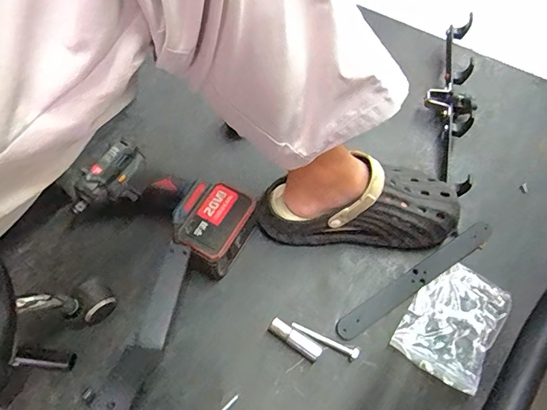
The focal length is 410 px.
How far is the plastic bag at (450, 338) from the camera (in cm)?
58.7
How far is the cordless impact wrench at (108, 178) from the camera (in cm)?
63.8
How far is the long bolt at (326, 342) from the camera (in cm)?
57.6
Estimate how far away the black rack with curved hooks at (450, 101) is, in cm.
73.0
